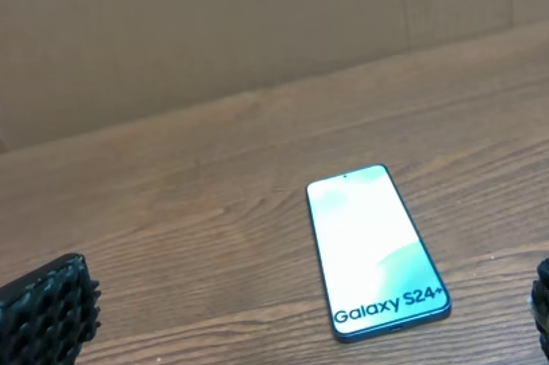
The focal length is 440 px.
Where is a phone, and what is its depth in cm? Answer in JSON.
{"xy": [387, 291], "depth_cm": 28.4}
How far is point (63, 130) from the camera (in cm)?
70.1
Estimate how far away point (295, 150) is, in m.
0.47
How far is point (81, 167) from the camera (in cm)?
55.6
